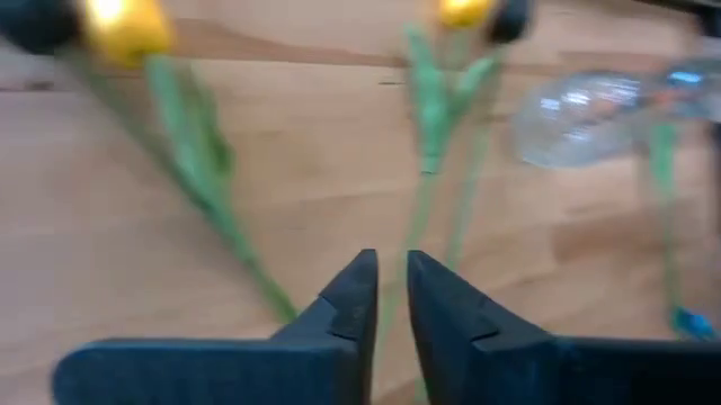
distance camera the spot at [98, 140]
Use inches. 7.0in
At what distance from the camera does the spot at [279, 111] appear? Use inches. 8.7in
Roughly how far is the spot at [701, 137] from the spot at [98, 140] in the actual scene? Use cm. 65.3cm
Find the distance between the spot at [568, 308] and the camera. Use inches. 13.1in
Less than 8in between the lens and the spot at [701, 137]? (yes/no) No
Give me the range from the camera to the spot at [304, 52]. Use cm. 23.0cm
